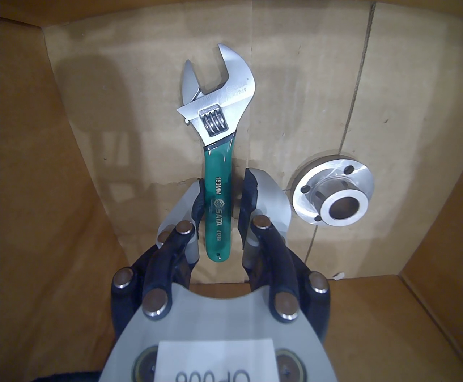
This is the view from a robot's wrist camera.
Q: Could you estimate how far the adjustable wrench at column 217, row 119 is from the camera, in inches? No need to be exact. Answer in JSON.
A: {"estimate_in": 4}
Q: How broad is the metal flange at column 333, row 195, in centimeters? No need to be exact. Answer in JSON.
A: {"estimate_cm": 6}
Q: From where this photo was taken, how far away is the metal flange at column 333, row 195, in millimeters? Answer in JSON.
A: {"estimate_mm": 102}
